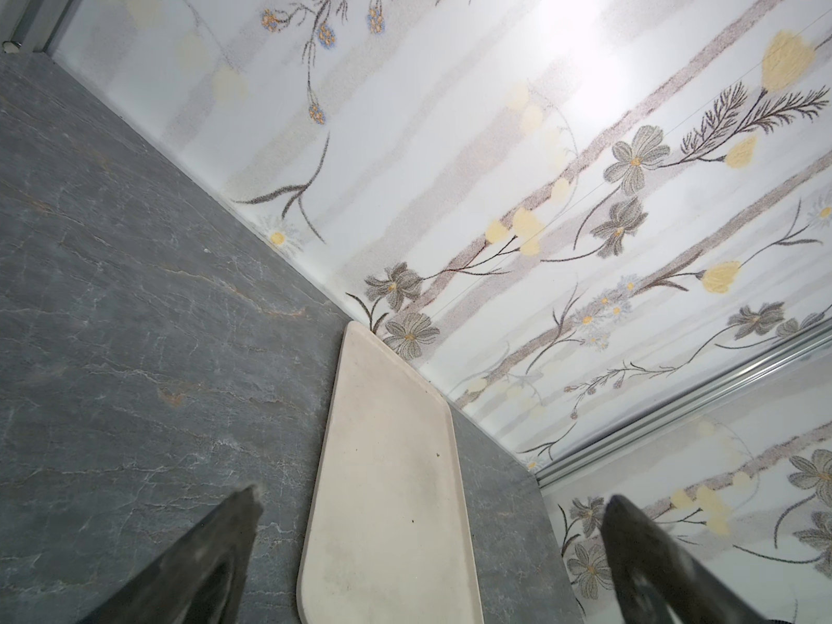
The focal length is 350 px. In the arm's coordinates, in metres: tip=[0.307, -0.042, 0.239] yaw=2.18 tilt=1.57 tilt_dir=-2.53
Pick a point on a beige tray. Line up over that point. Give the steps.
Beige tray: at (387, 566)
Where the gripper would land: below the image
Error right in the image ≈ 0.211 m
Error up in the image ≈ 0.153 m
Image right, in the arm's axes = (cos(yaw), sin(yaw)) = (cos(2.18), sin(2.18)) = (-0.572, 0.820)
Image up, in the arm's axes = (-sin(yaw), cos(yaw)) = (-0.820, -0.572)
Move = error right × image right + error up × image up = 0.211 × (-0.572, 0.820) + 0.153 × (-0.820, -0.572) = (-0.246, 0.086) m
Goal = tip + move = (0.307, -0.042) + (-0.246, 0.086) = (0.061, 0.044) m
Length of the move = √((-0.246)² + 0.086²) = 0.261 m
Lined up already (within 0.02 m)? 0.261 ≥ 0.02, so no
